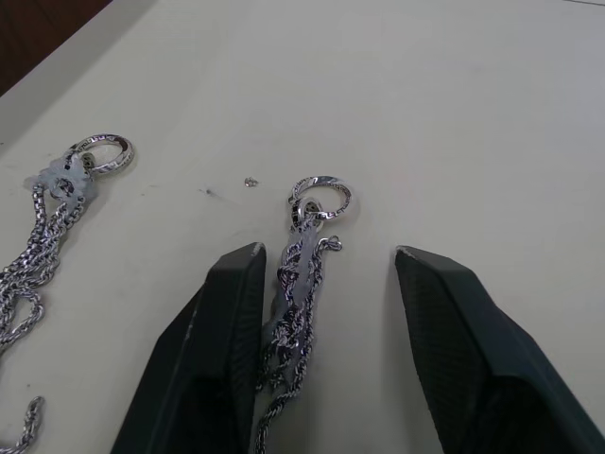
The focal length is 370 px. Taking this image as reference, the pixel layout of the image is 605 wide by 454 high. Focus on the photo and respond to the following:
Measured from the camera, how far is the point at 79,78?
5.83 inches

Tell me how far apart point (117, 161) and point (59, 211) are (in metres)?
0.025

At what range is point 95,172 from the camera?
119 mm

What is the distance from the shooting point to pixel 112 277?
100 mm

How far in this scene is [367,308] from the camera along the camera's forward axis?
0.097 meters

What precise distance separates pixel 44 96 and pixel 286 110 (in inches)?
3.69

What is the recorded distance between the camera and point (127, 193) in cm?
11.6

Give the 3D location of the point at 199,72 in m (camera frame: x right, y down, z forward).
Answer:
(-0.042, -0.064, 0.154)

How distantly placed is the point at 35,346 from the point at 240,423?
5.9 cm

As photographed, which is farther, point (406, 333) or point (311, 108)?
point (311, 108)

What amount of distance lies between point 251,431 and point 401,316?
0.150 feet

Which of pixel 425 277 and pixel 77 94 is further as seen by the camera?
pixel 77 94

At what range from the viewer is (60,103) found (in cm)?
13.9

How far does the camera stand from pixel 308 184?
0.120 m

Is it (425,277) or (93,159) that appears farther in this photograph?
(93,159)

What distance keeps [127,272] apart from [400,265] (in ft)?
0.244

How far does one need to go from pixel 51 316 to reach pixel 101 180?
4.6cm

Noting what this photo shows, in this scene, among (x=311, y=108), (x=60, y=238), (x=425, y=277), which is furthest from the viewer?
(x=311, y=108)

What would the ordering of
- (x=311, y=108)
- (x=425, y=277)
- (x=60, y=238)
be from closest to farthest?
(x=425, y=277) < (x=60, y=238) < (x=311, y=108)

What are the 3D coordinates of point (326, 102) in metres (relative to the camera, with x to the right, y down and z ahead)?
(0.010, -0.048, 0.145)

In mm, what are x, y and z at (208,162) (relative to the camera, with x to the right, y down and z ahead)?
(-31, -21, 125)

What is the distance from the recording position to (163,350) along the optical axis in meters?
0.063

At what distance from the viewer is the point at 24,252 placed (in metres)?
0.100
